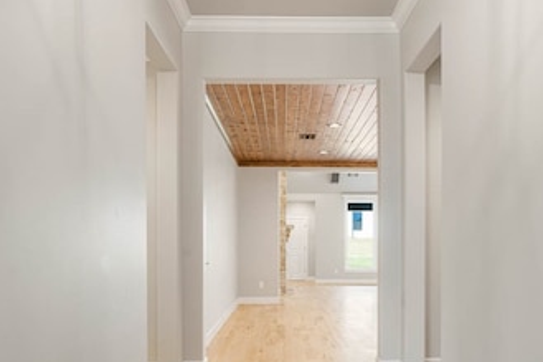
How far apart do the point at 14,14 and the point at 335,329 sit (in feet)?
18.4

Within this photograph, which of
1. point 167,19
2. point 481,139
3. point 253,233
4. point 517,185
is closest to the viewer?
point 517,185

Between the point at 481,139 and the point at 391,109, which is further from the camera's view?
the point at 391,109

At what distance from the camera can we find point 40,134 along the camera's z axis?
1.81 meters

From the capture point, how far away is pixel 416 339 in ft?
12.9

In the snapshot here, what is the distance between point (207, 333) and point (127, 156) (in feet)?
11.4

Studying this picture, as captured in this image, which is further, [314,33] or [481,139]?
[314,33]

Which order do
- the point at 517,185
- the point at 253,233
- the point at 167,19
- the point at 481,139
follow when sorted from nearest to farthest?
the point at 517,185 < the point at 481,139 < the point at 167,19 < the point at 253,233

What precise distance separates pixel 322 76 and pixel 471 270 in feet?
7.33

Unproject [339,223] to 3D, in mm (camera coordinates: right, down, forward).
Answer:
(1850, 1187, 14323)

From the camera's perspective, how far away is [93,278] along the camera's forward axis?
7.29ft

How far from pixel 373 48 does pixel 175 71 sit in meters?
1.55

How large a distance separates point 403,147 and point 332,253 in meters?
10.5

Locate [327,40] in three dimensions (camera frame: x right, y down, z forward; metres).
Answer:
(0.45, -1.09, 4.35)

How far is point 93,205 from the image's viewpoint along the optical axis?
2.28 metres

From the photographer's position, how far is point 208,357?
4921 mm

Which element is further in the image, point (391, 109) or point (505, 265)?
point (391, 109)

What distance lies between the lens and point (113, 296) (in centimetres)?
247

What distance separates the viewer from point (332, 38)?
436cm

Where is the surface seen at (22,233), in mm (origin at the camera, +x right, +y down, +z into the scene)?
(-749, 165, 1642)

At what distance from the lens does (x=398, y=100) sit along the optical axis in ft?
13.9

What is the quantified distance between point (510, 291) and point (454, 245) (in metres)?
0.74

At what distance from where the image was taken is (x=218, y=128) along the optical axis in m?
7.28
